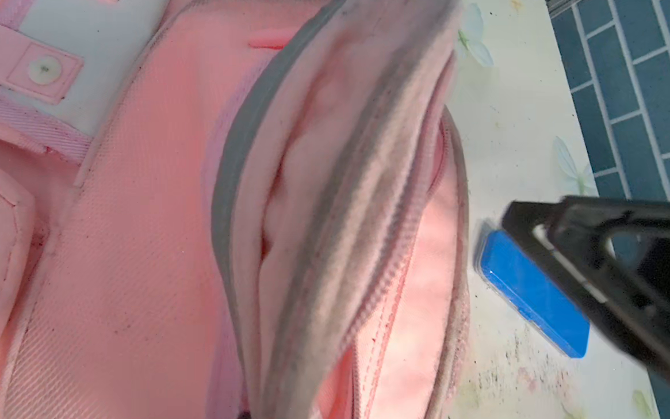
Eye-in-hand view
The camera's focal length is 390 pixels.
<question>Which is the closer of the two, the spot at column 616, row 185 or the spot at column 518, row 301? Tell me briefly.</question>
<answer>The spot at column 518, row 301 is closer to the camera.</answer>
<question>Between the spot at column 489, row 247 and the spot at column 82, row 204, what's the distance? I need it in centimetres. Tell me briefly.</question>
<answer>The distance is about 36.9 cm.</answer>
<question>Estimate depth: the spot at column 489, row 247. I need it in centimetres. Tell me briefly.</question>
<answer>Depth: 41.2 cm.</answer>
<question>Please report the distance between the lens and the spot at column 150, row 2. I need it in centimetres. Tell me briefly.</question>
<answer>20.9 cm, roughly.</answer>
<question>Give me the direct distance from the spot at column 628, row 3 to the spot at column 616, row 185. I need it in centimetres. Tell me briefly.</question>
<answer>Around 23.0 cm.</answer>
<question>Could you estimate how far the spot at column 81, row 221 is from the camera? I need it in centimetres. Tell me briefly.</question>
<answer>13.7 cm from the camera.</answer>
